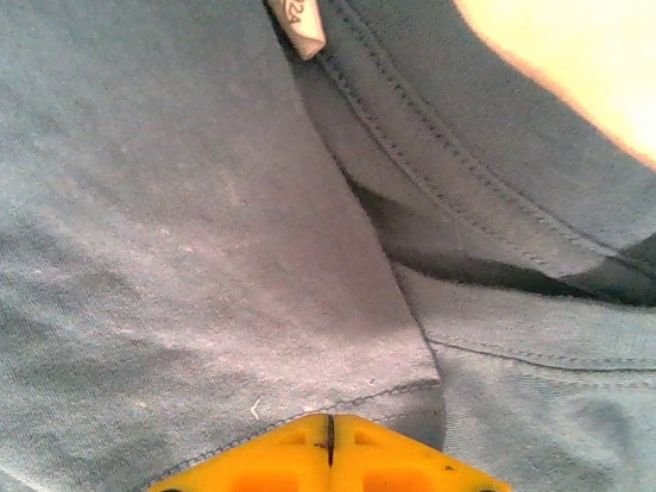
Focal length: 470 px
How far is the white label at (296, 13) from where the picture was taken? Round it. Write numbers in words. Eight centimetres
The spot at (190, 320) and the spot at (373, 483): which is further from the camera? The spot at (190, 320)
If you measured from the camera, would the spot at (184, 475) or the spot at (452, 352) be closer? The spot at (184, 475)
